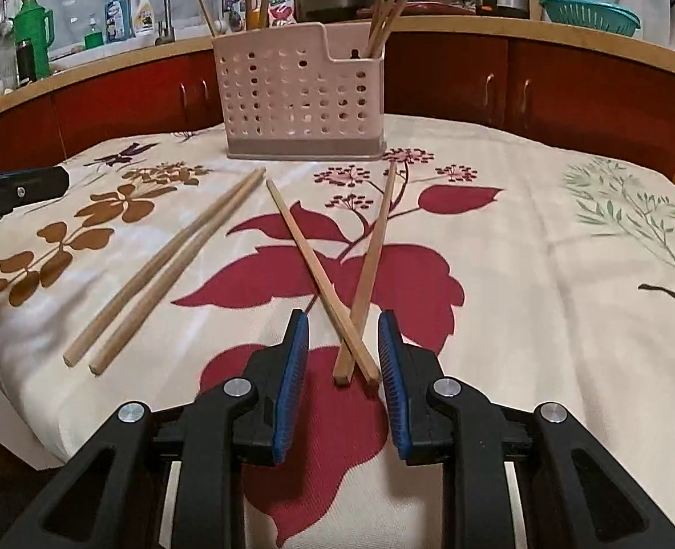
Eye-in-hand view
(1) the spot at pixel (193, 208) or the spot at pixel (118, 374) nearer to camera
Solution: The spot at pixel (118, 374), I think.
(2) depth check: the spot at pixel (249, 308) beyond the perforated holder at pixel (301, 94)? (yes/no)
Solution: no
(3) Is the spot at pixel (318, 531) farther from the camera than the spot at pixel (271, 12), or is it the other way around?
Solution: The spot at pixel (271, 12) is further.
(4) Please estimate how far the perforated holder at pixel (301, 94) lies from the spot at pixel (193, 208).
Solution: Somewhere around 6.2 inches.
(5) The spot at pixel (366, 448) and the spot at pixel (326, 263): which one is nearer to the camera?
Solution: The nearer one is the spot at pixel (366, 448).
(6) distance from the spot at pixel (326, 263) to the spot at pixel (318, 531)?
Solution: Roughly 5.8 inches.
(7) How far would I have to move to get from the spot at pixel (366, 448) to the spot at pixel (118, 374) in a straight line?
Solution: 4.7 inches or so.
